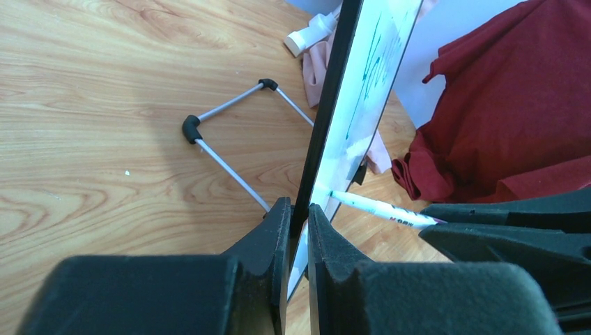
[request] Estimate the depth separation of point column 536, row 26 relative to point column 365, row 41.
a) 17.7 inches b) 11.6 inches c) 7.7 inches
[reply] a
[request] Estimate the depth separation of point column 108, row 116 relative to point column 35, row 179.
a) 1.8 inches b) 3.3 inches c) 6.4 inches
[reply] a
[request] Estimate the depth separation of point column 552, row 39 relative to point column 15, row 260.
a) 8.5 inches b) 2.5 inches c) 15.8 inches d) 4.6 inches
[reply] c
